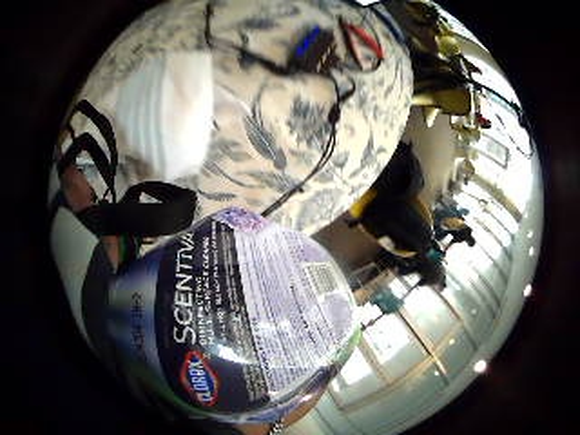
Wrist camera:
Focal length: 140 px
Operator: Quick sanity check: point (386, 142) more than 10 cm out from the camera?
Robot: yes
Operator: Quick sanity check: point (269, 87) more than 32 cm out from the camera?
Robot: no
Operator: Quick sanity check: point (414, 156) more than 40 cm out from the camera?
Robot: yes
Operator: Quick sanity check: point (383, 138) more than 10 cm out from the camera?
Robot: yes
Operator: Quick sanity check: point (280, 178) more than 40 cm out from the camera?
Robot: no
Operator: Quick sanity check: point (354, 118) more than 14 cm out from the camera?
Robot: yes
